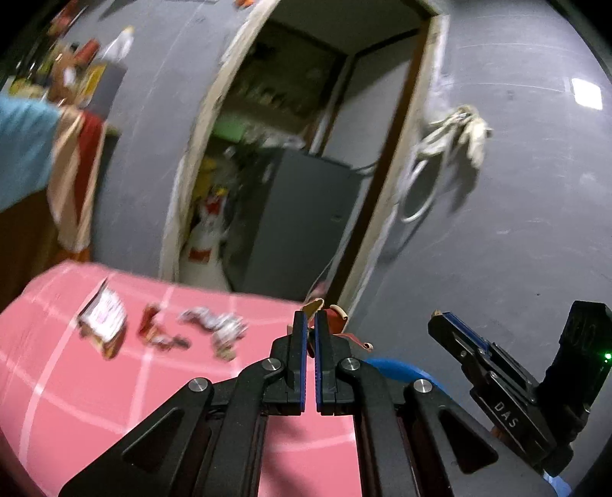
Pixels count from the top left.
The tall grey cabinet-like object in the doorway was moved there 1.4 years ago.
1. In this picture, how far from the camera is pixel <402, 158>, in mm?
804
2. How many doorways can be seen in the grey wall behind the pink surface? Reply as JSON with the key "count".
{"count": 1}
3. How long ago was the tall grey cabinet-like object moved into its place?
1.4 years ago
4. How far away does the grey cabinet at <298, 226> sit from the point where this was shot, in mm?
1149
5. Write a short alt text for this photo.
A black gripper reaches over a pink surface with crumpled wrappers on it, in front of a grey wall and an open doorway.
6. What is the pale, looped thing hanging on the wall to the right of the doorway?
It looks like a bundle of whitish rope or cord.
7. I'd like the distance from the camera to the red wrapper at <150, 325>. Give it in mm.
226
